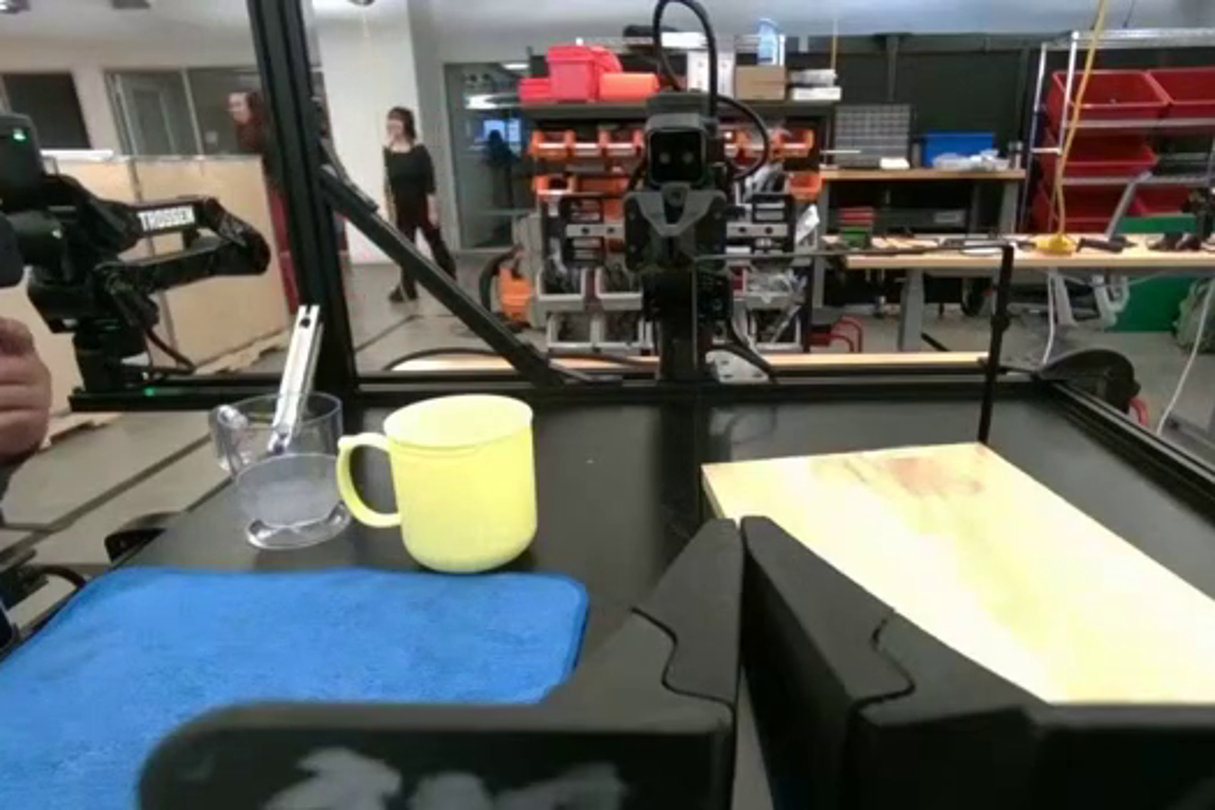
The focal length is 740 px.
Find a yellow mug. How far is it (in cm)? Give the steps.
Pixel: (461, 440)
Endpoints: (437, 399), (437, 568)
Apparent span = 568 - 399 = 169 px
Real span ≈ 10.4 cm
Distance = focal length * real span / apparent span = 740 * 10.4 / 169 = 45.5 cm
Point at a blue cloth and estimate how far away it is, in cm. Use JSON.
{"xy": [174, 644], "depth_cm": 38.6}
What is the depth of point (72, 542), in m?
1.988
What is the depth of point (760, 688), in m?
0.086
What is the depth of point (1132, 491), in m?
0.539
